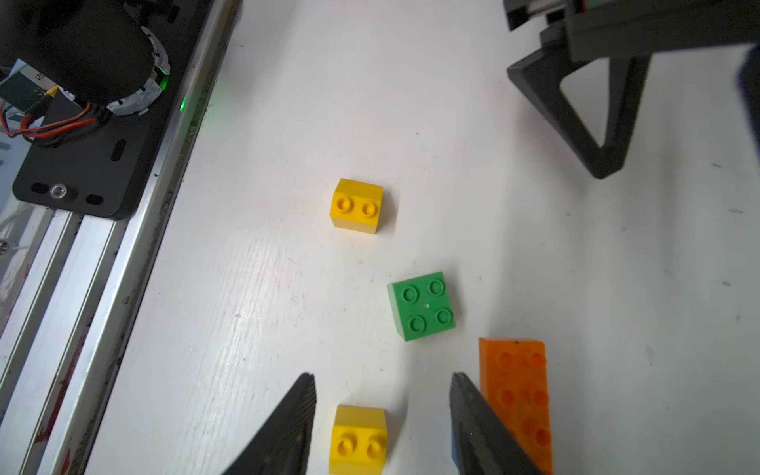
> Which side should I shove the orange brick near (513, 361) from, right or left, so it slides out of the frame across the closer side edge?
Left
> Would denying that the orange brick near (513, 361) is to the right of the yellow brick near (357, 198) be a mistake?
Yes
> Suppose you tipped the photo onto its side so its top edge faced right. Which of the orange brick near (513, 361) or the yellow brick near (357, 198) would sit nearer the right edge?
The yellow brick
